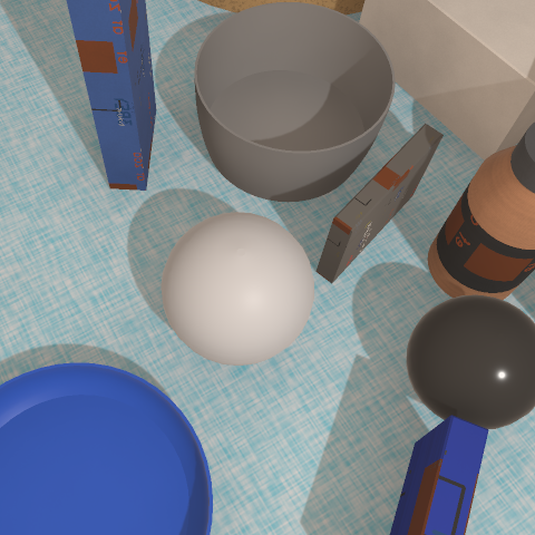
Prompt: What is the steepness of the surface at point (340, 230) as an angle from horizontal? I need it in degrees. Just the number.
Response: 89

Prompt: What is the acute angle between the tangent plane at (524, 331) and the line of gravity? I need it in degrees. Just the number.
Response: 66

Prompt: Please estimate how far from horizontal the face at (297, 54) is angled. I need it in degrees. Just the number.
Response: 81

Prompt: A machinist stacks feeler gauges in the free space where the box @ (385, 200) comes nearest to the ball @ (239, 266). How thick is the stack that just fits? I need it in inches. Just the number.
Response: 0.6

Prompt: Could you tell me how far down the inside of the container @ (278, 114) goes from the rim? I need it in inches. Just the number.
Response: 1.7

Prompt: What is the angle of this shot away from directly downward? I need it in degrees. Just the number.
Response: 28

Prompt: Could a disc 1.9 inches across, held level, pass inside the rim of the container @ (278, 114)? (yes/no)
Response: Yes

